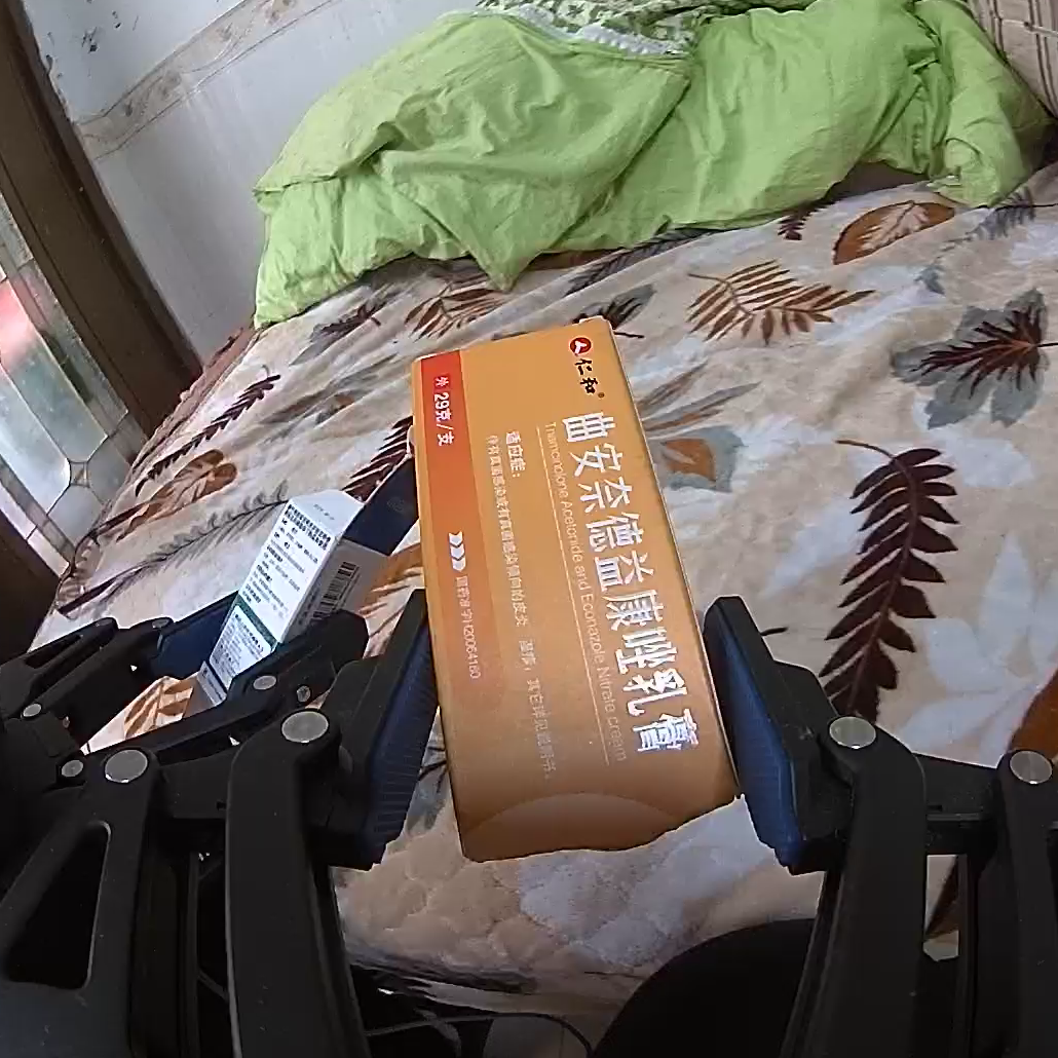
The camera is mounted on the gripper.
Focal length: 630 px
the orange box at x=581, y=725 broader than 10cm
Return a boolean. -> False
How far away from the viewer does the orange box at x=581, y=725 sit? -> 9cm.
